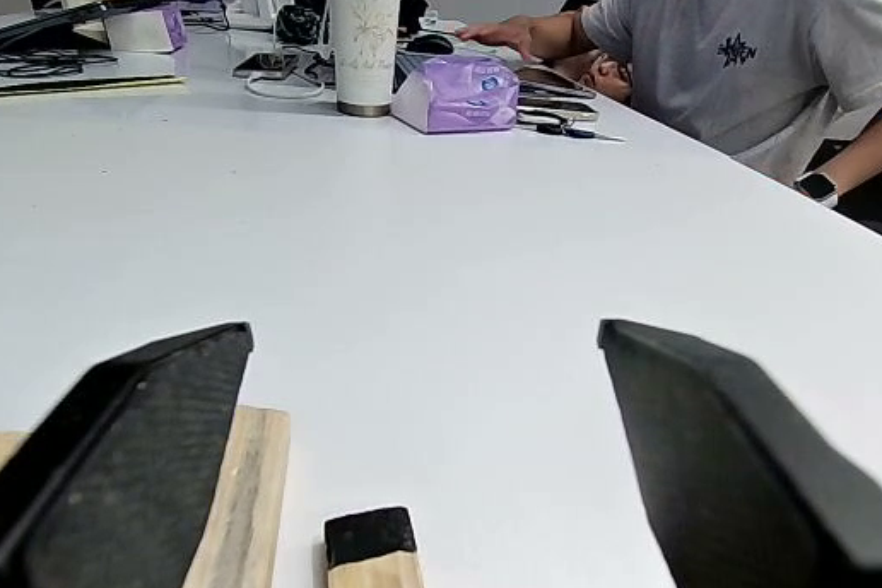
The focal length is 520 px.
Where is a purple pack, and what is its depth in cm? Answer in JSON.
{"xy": [457, 94], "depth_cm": 54.1}
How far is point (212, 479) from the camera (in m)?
0.086
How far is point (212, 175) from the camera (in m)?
0.386
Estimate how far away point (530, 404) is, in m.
0.215
